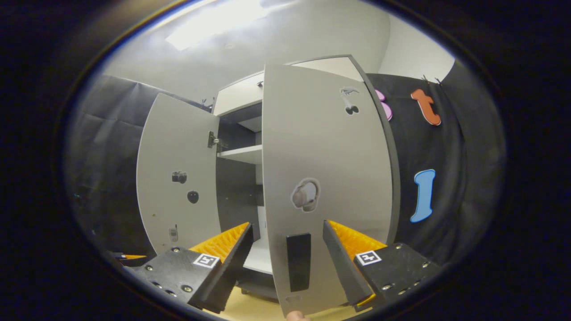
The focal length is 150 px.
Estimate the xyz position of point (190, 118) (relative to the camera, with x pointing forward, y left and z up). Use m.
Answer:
(0.329, 0.279, 0.149)

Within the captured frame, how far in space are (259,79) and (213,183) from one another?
42.8 cm

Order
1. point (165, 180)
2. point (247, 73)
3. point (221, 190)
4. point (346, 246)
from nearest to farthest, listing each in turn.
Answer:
point (346, 246) → point (165, 180) → point (221, 190) → point (247, 73)

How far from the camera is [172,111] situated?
10.49 inches

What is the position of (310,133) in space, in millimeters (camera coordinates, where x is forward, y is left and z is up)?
(221, -39, 56)

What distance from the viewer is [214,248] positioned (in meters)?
0.09

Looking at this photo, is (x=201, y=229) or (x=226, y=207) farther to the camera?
(x=226, y=207)

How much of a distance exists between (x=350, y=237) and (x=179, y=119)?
449mm

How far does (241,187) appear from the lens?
21.67 inches

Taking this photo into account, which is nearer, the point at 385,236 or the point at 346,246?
the point at 346,246

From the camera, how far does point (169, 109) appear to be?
0.26 meters

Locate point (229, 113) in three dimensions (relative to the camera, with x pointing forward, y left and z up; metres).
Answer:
(0.446, 0.201, 0.201)

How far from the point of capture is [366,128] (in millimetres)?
247

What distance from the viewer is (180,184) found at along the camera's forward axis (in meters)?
0.28

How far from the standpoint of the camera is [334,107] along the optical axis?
23.8 cm

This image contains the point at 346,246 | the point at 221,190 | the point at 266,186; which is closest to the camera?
the point at 346,246

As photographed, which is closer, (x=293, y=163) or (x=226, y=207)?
(x=293, y=163)

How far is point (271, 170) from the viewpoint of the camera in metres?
0.20

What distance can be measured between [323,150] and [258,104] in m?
0.30

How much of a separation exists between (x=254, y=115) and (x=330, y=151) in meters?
0.36

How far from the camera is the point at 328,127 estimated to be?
229 mm

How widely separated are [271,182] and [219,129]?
0.38 metres

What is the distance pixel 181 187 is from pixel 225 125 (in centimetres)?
31.2
